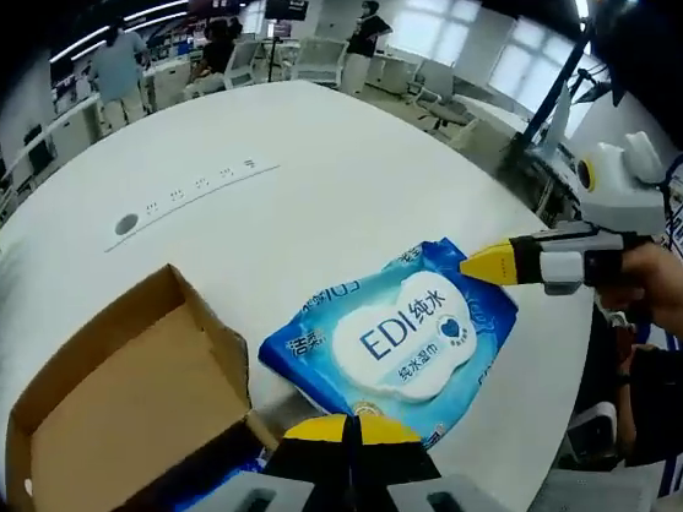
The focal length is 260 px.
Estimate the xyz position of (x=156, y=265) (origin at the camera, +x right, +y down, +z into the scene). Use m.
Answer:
(-0.212, 0.002, 0.241)

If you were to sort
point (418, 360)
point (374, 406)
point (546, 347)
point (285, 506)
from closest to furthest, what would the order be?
point (285, 506) < point (374, 406) < point (418, 360) < point (546, 347)

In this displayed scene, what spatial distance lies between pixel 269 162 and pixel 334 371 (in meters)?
0.362

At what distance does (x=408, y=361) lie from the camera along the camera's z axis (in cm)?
14.0

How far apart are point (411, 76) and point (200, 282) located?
4385mm

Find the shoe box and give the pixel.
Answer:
[122,404]

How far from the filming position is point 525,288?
1.034 feet

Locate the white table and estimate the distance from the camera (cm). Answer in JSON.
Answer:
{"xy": [318, 159], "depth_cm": 41.8}

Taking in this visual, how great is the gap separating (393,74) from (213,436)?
4.648 m

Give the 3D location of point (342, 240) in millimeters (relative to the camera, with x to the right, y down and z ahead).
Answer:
(1, -18, 303)

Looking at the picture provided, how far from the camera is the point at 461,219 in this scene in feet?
1.257

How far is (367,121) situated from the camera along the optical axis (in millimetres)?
591

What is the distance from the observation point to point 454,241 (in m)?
0.343

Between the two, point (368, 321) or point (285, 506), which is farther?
point (368, 321)

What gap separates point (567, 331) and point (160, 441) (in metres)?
0.497

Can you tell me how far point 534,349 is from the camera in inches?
9.78

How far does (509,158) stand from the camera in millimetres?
672

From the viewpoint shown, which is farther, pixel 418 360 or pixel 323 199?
pixel 323 199

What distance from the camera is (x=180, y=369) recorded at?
13.1 cm
